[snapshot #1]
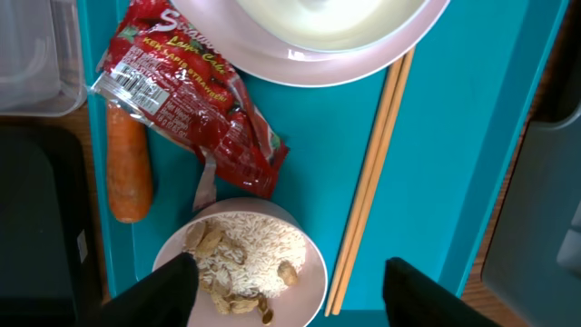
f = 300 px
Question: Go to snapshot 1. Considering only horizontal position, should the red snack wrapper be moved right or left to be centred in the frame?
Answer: right

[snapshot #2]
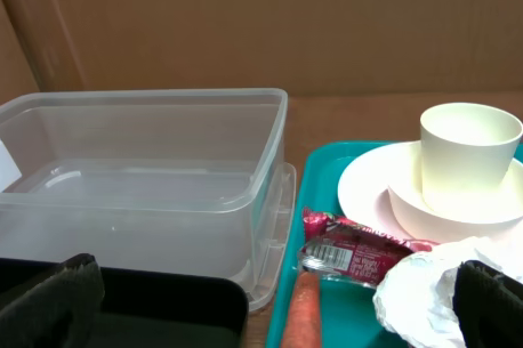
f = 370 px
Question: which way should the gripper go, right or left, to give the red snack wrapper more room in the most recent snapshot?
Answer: left

